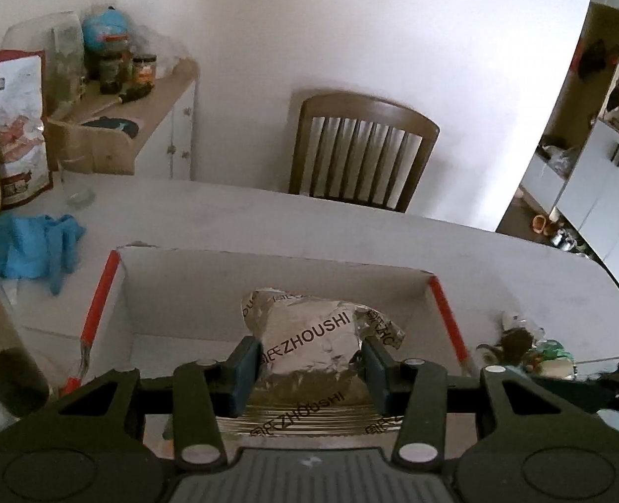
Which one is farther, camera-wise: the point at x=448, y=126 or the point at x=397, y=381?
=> the point at x=448, y=126
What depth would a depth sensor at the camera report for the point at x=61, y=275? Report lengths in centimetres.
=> approximately 35.7 cm
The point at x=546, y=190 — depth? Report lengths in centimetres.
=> approximately 248.7 cm
